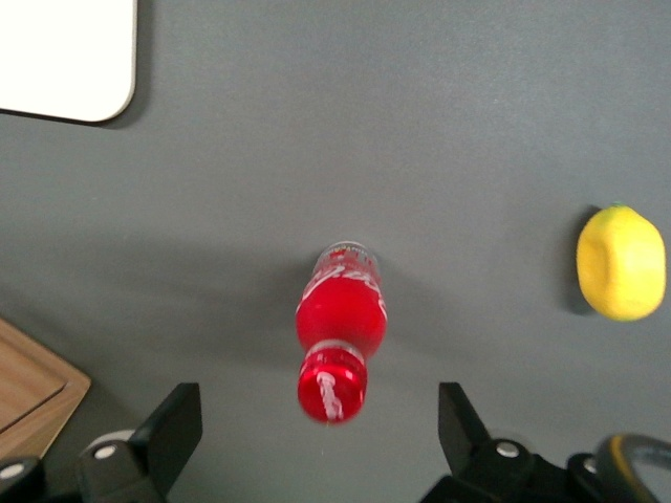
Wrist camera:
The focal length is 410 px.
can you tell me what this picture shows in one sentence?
a grey surface seen from above with a red bottle in the middle, a yellow lemon on the right, part of a white object and part of a wooden object on the left, and black gripper parts along the bottom.
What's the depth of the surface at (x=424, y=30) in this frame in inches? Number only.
11.4
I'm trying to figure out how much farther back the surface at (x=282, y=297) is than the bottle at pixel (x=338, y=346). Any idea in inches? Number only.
6.8
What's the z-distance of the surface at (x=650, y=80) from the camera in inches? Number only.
11.4
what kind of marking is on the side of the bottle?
white curvy lettering
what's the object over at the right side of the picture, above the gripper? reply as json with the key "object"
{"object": "lemon"}
